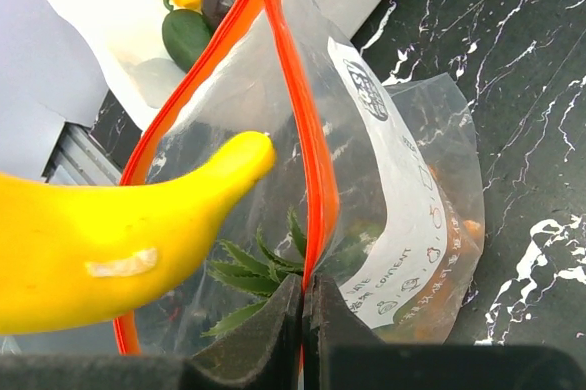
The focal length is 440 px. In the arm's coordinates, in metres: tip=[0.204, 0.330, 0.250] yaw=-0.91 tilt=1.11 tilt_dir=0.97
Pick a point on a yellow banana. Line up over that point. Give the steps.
Yellow banana: pixel (36, 257)
Where the gripper would land: (462, 287)
Error right in the picture ~ -0.013 m
Error up in the picture ~ 0.003 m
Picture right, in the arm's axes = (cos(yaw), sin(yaw)) = (cos(-0.91), sin(-0.91)) = (0.614, -0.790)
Picture up, in the arm's axes = (-sin(yaw), cos(yaw)) = (0.790, 0.614)
Move = error right * picture right + error up * picture up = -0.013 * (0.614, -0.790) + 0.003 * (0.790, 0.614) = (-0.006, 0.012) m
Goal = tip + move = (0.204, 0.330) + (-0.006, 0.012) = (0.198, 0.342) m
Length of the move = sqrt((-0.006)**2 + 0.012**2) = 0.013 m
Lined up to begin with (within 0.02 m)? 0.013 < 0.02, so yes
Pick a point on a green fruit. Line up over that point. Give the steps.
Green fruit: pixel (186, 33)
Where the gripper would land: (462, 287)
Error right in the picture ~ -0.252 m
Error up in the picture ~ 0.264 m
Picture right, in the arm's axes = (cos(yaw), sin(yaw)) = (cos(-0.91), sin(-0.91)) = (0.614, -0.790)
Picture up, in the arm's axes = (-sin(yaw), cos(yaw)) = (0.790, 0.614)
Move = error right * picture right + error up * picture up = -0.252 * (0.614, -0.790) + 0.264 * (0.790, 0.614) = (0.054, 0.361) m
Goal = tip + move = (0.204, 0.330) + (0.054, 0.361) = (0.258, 0.691) m
Length of the move = sqrt(0.054**2 + 0.361**2) = 0.365 m
Lined up to begin with (within 0.02 m)? 0.365 >= 0.02, so no
